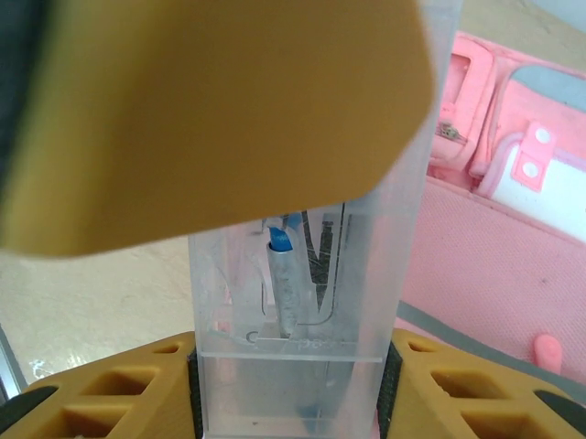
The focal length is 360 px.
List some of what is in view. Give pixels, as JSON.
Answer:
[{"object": "clear plastic case", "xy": [298, 301]}]

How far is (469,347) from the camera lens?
20.1 centimetres

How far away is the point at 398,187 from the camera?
0.218 ft

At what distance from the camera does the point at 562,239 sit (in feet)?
0.768

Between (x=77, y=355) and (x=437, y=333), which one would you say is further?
(x=77, y=355)

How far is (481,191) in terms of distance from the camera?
10.12 inches

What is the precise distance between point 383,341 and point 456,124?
0.808 feet

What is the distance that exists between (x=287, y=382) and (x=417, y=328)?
0.473ft

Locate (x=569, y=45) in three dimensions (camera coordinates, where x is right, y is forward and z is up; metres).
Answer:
(0.350, 0.450, 0.217)

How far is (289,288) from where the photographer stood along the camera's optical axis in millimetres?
75

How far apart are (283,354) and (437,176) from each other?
0.213m

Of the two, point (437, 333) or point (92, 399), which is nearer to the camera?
point (92, 399)

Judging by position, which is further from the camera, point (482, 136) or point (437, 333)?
point (482, 136)

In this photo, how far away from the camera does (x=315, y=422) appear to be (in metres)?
0.090

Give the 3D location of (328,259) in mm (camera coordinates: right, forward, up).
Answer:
(7, 72, -8)

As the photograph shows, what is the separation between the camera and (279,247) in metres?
0.070

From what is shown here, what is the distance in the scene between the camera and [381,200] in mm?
67

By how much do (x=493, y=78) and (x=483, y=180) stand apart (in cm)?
11.0
